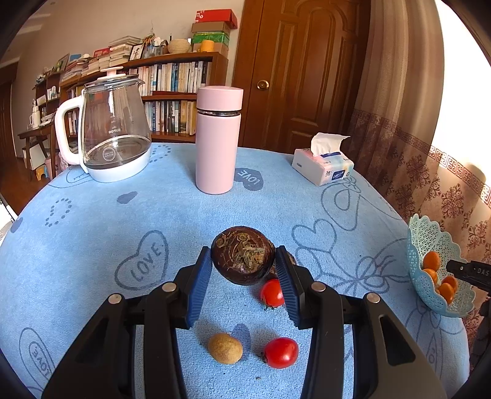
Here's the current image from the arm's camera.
how wide the pink thermos near (218, 139) is? Reply in plain English.

Width-wise, the pink thermos near (218, 139) comes in at 0.061 metres.

How far do you reckon the pink thermos near (218, 139) is from the tan longan near (226, 348)? Reply in plain English.

Going straight from the pink thermos near (218, 139) to the tan longan near (226, 348) covers 0.237 metres.

Give me the depth of the pink thermos near (218, 139). Reply in plain English.

From where the picture was taken, the pink thermos near (218, 139) is about 0.245 metres away.

